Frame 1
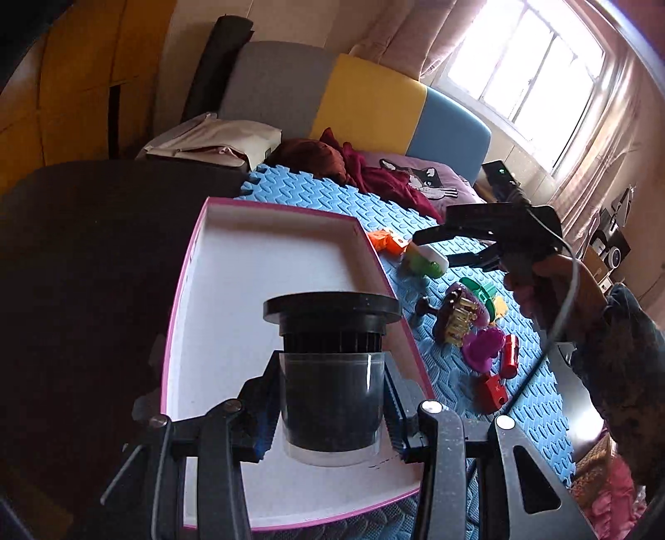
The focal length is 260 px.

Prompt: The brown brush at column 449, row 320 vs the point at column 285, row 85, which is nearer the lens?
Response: The brown brush at column 449, row 320

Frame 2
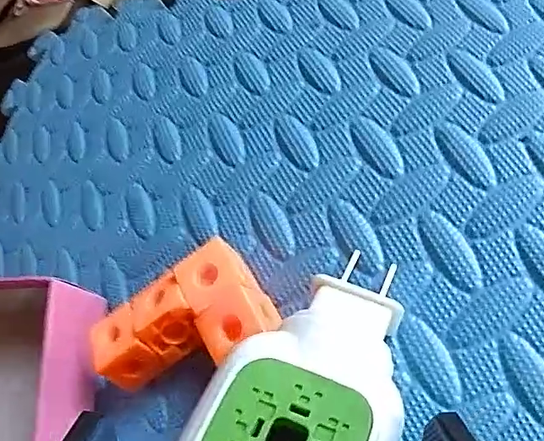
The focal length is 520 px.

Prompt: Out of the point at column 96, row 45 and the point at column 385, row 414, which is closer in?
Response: The point at column 385, row 414

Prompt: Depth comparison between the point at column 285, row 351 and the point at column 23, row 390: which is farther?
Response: The point at column 23, row 390

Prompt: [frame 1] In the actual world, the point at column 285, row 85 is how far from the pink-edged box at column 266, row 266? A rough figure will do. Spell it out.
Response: Eighty-six centimetres

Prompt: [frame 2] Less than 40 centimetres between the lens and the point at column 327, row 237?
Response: Yes

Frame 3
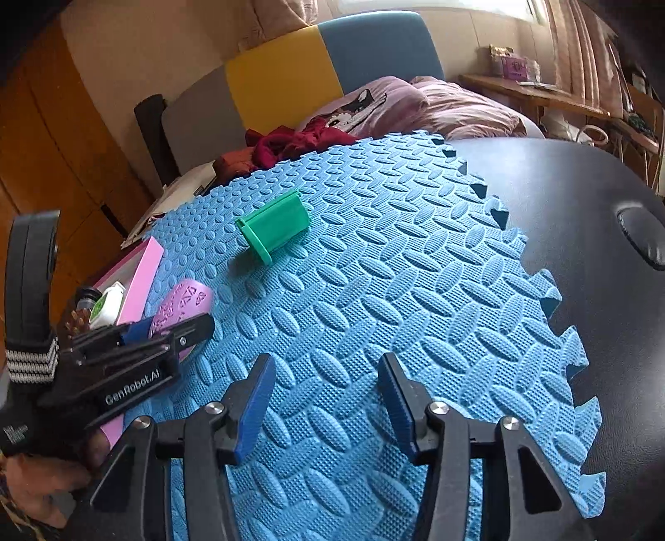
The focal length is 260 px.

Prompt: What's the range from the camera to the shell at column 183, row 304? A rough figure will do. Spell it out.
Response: Seventeen centimetres

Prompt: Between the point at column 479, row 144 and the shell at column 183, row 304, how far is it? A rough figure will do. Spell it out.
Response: Forty-one centimetres

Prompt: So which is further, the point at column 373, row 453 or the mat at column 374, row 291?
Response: The mat at column 374, row 291

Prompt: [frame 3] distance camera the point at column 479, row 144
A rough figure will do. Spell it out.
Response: Twenty-eight centimetres

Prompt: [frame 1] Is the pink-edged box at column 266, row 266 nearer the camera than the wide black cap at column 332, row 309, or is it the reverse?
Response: The wide black cap

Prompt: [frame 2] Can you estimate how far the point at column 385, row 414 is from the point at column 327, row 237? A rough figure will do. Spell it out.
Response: Eight centimetres

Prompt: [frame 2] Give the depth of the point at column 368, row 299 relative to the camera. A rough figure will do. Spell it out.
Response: Fourteen centimetres

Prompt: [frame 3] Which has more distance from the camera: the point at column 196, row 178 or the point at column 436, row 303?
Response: The point at column 196, row 178

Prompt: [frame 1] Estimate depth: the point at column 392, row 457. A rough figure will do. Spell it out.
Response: Sixteen centimetres

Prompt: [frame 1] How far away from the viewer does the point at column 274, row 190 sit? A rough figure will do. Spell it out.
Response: Thirty-seven centimetres

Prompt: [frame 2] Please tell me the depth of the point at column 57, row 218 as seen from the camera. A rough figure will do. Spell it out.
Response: Twenty-four centimetres

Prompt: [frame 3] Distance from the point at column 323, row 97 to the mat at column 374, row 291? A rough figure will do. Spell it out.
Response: Eighty-three centimetres

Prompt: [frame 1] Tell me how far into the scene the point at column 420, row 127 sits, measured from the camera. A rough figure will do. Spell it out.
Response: Eighty-one centimetres

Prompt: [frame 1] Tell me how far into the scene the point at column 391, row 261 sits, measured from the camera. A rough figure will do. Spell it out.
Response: Thirty-four centimetres

